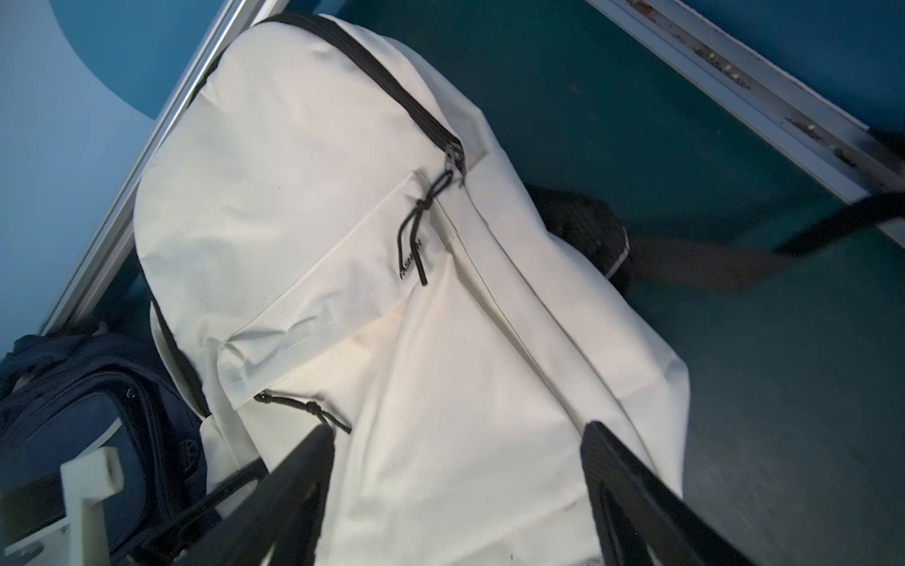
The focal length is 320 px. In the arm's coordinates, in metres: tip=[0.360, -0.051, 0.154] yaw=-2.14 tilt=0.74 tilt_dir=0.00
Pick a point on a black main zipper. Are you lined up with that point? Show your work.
Black main zipper: pixel (392, 83)
Spot straight below the gripper: (537, 393)
Gap right in the image ≈ -0.082 m
Gap up in the image ≈ 0.185 m
Image right, in the arm's axes = (cos(yaw), sin(yaw)) = (cos(-2.14), sin(-2.14)) = (-0.539, -0.842)
Image up, in the arm's axes = (-sin(yaw), cos(yaw)) = (0.842, -0.539)
Move = gap right · image right + gap up · image up = -0.082 · (-0.539, -0.842) + 0.185 · (0.842, -0.539) = (0.200, -0.031) m
Target = tip + move = (0.360, -0.051) + (0.200, -0.031) = (0.560, -0.082) m
Distance to move = √(0.200² + (-0.031)²) = 0.202 m
Lined up (within 0.02 m)? 0.202 ≥ 0.02, so no
